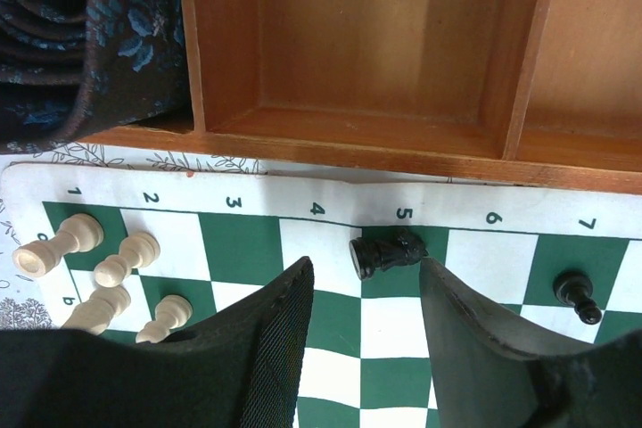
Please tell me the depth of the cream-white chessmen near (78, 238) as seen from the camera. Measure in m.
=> 0.169 meters.
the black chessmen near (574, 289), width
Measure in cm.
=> 1.3 centimeters.
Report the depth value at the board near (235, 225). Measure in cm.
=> 17.1 centimeters.
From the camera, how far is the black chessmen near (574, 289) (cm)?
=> 16.3 centimeters.
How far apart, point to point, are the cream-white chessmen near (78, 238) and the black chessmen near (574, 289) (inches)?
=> 8.6 inches.
